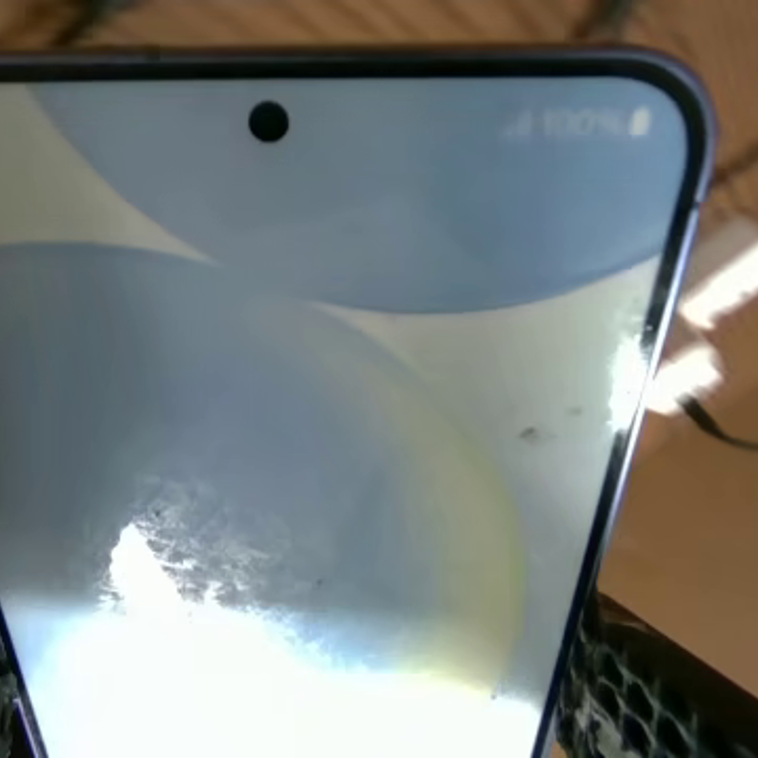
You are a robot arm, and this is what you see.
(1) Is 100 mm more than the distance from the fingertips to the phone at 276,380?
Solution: yes
